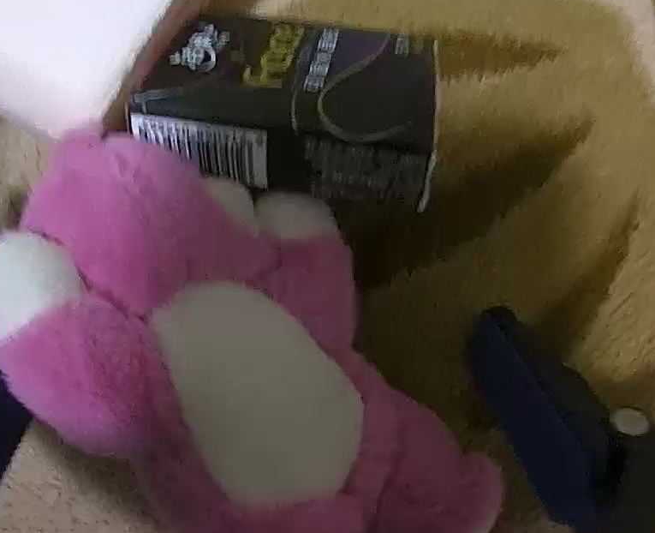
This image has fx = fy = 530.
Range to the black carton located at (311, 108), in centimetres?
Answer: 9.9
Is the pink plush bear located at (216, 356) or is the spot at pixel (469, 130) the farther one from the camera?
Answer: spot at pixel (469, 130)
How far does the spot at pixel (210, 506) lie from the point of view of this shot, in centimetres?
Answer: 7.6
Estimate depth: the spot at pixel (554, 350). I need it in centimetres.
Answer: 12.0
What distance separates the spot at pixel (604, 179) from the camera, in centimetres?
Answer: 12.7
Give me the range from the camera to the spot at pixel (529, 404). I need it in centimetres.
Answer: 9.2
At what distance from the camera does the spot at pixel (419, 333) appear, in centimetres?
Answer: 12.4
